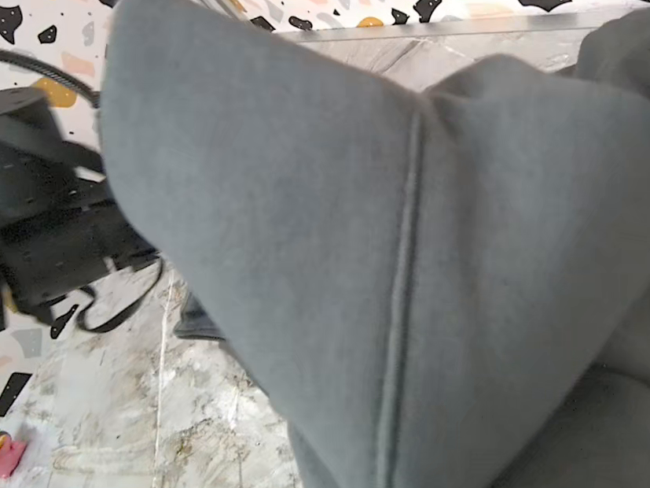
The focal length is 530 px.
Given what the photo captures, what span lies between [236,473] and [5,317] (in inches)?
8.03

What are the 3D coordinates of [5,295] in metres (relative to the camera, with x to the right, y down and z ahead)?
(-0.191, 0.026, 0.365)

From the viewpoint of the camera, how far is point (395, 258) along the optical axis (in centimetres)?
7.8

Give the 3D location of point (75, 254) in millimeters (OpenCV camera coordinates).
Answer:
(-155, 3, 370)

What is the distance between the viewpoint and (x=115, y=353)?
65.2 cm

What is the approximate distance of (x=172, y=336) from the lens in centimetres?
60.1

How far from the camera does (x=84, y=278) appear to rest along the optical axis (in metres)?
0.38

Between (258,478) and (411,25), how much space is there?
0.49 m

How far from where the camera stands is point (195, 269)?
8.9cm

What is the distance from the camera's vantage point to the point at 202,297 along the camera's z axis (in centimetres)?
9.1

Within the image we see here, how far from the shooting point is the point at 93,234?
0.37 meters

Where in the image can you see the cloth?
[482,292]

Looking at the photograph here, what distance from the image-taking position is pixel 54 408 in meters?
0.67
